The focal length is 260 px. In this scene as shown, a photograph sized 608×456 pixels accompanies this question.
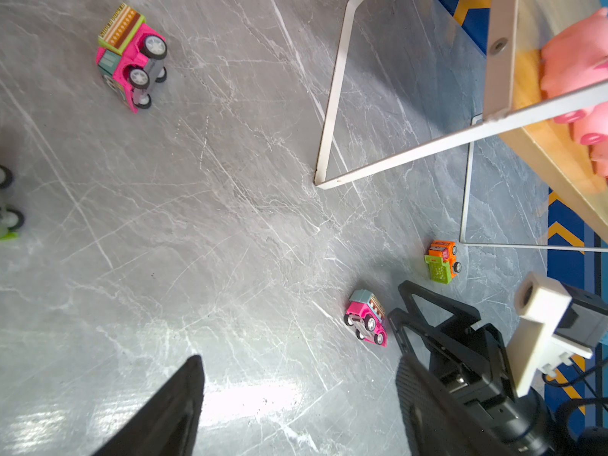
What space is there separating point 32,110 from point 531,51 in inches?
11.19

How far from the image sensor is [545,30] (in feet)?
0.49

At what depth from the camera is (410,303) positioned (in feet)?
0.93

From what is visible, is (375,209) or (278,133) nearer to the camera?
(278,133)

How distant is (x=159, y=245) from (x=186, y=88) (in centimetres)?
11.3

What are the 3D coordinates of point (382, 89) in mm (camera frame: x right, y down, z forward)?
(97, -161, 314)

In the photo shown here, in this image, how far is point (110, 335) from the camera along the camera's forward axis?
0.17 m

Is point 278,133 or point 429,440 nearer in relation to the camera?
point 429,440

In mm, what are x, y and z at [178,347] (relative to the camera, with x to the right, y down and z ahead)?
(-92, 82, 189)

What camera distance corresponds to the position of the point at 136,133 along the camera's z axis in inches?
6.97

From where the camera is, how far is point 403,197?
1.086 ft

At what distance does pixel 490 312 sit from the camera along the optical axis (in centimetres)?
45.2

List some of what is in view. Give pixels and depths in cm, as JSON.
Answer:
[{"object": "orange-and-green car", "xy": [442, 260], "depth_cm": 33.2}]

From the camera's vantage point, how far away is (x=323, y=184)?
0.787 feet

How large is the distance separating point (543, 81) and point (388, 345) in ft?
0.89

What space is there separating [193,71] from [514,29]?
0.671 feet

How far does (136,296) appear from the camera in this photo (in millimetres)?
176

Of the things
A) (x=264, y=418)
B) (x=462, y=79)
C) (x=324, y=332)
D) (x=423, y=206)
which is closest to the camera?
(x=264, y=418)
